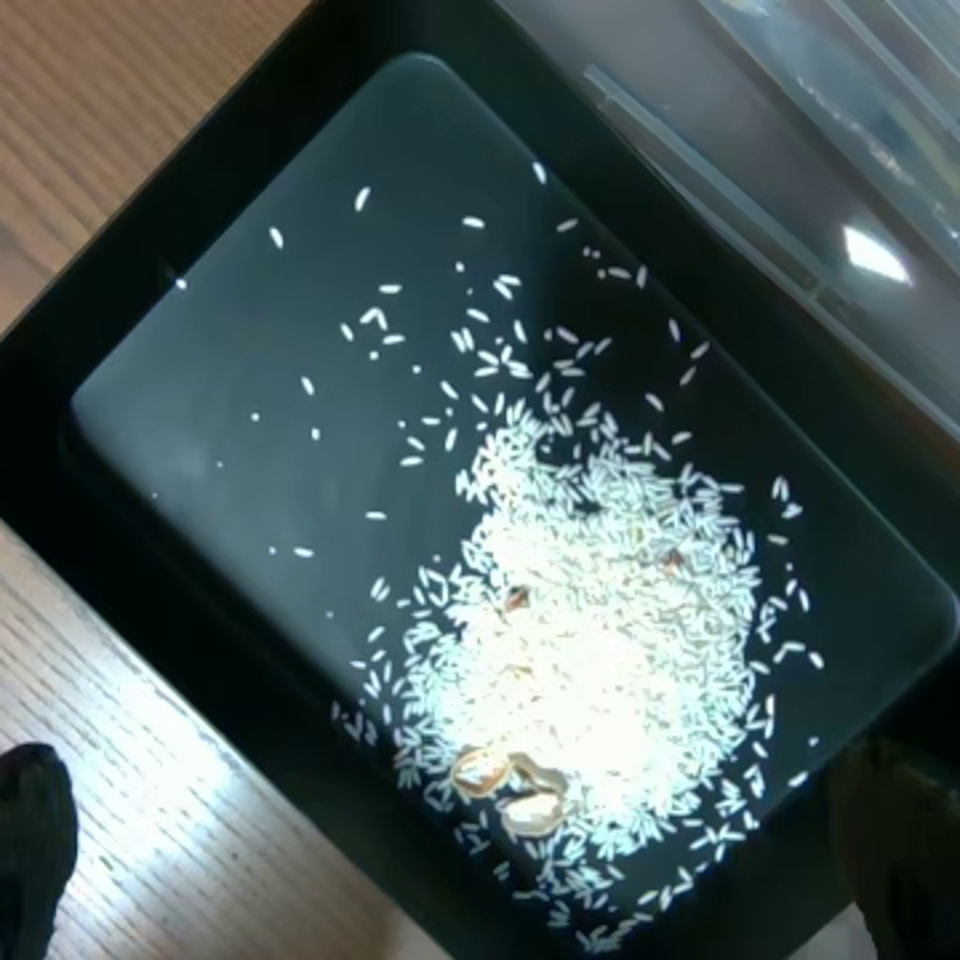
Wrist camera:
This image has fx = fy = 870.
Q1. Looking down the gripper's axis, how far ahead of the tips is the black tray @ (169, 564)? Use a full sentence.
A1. Along the tool axis, the black tray @ (169, 564) sits beyond the tool tip by 163 millimetres.

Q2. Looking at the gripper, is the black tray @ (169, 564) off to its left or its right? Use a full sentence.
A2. Relative to the end effector, the black tray @ (169, 564) falls on the left.

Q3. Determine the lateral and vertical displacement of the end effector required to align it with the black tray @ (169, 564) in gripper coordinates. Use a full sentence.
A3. The sideways and vertical offset from the gripper's axis to the black tray @ (169, 564) is 87 millimetres left and 71 millimetres down.

